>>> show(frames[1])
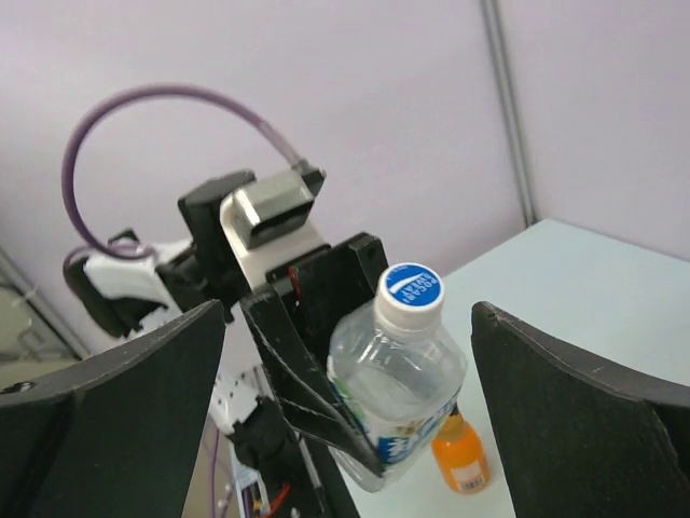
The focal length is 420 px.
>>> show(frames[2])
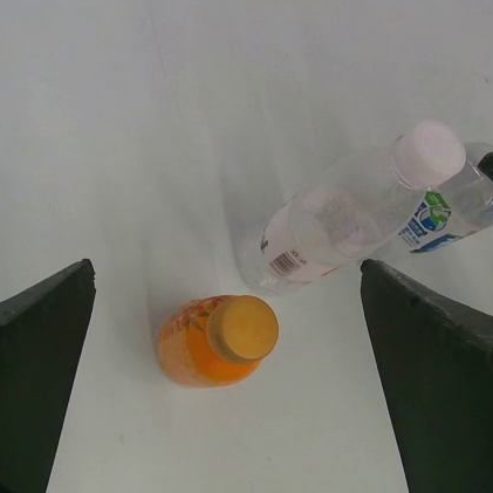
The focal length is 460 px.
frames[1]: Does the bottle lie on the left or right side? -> right
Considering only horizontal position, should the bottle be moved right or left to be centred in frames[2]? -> left
